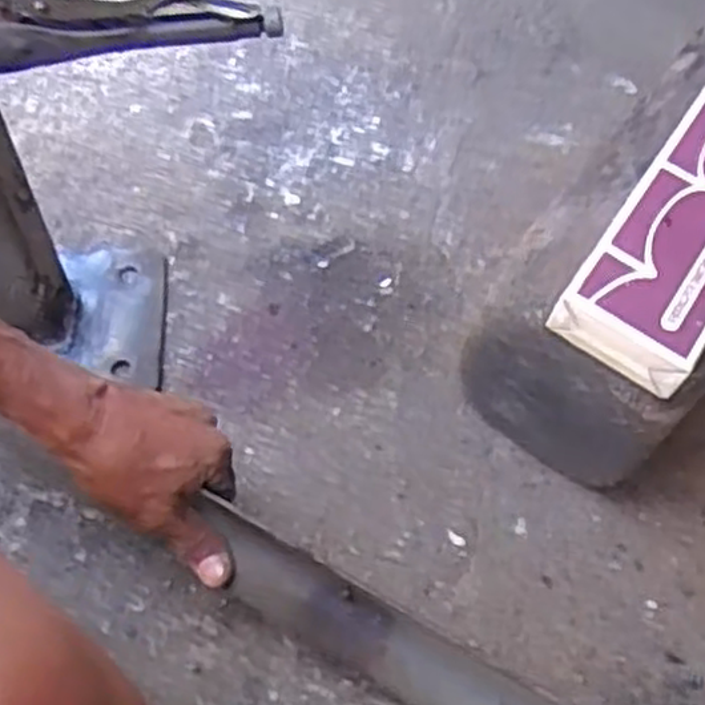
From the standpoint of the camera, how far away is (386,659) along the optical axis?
0.561 metres

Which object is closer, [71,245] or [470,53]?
[71,245]

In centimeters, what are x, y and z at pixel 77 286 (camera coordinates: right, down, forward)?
(-21.4, -5.2, 72.7)

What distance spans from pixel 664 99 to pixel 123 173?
43.6cm

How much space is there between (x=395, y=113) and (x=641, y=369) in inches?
15.36

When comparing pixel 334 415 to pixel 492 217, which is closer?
pixel 334 415

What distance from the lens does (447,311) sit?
28.97 inches

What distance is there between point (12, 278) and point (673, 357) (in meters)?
0.424

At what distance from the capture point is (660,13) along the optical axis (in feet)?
2.950

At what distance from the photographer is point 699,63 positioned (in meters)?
0.654

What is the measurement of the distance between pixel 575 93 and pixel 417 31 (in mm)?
158

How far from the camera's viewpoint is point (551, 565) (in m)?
0.651

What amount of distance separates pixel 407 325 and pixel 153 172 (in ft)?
0.838

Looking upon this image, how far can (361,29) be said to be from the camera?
0.865m

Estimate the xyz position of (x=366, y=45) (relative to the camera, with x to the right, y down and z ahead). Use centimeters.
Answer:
(1.3, -28.6, 85.3)

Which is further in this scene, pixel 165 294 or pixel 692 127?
pixel 165 294

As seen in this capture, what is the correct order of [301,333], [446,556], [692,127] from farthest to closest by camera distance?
[301,333]
[446,556]
[692,127]

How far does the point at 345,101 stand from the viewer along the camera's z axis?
2.718ft

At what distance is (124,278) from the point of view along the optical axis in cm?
73.3

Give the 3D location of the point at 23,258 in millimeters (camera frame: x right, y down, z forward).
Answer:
(-219, -63, 620)

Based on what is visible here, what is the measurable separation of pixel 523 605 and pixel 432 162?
37.0 cm

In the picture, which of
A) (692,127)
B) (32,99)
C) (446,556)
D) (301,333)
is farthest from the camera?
(32,99)

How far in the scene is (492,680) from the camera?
1.781 ft
